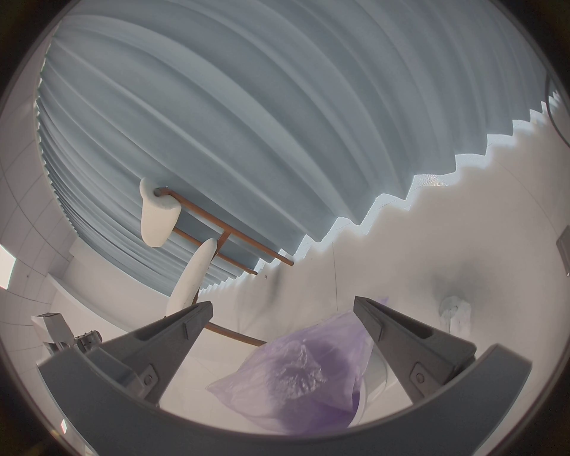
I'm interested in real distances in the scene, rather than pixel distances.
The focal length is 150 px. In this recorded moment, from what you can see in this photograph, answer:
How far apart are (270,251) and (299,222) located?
0.760ft

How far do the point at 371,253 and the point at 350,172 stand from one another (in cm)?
31.4

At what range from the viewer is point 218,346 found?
0.88 m

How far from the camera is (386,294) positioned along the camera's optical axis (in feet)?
1.33

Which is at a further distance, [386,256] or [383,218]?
[383,218]

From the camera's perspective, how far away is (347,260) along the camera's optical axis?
599 mm

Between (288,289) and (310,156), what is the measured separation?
2.026 ft

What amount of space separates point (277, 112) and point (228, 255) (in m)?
0.85

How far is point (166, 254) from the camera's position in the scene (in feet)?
3.71

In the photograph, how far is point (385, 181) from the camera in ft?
1.67

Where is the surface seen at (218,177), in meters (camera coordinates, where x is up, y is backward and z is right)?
(0.212, -0.591, -0.271)

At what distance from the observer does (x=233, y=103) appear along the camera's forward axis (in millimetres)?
370

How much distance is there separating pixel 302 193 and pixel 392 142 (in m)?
0.37

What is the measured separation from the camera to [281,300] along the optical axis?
2.435 feet

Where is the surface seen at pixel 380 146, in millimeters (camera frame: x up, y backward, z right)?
(245, -384, 289)

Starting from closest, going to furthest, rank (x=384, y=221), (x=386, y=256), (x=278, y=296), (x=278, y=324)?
(x=386, y=256) < (x=384, y=221) < (x=278, y=324) < (x=278, y=296)

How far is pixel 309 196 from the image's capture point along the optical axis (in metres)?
0.63

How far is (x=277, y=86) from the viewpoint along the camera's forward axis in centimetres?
33.6

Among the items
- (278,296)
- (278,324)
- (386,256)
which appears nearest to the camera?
(386,256)

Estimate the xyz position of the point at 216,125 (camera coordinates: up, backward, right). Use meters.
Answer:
(0.335, -0.419, -0.221)

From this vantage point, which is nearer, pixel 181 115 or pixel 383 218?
pixel 181 115

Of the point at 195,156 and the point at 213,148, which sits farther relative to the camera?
the point at 195,156

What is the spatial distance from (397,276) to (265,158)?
0.60m
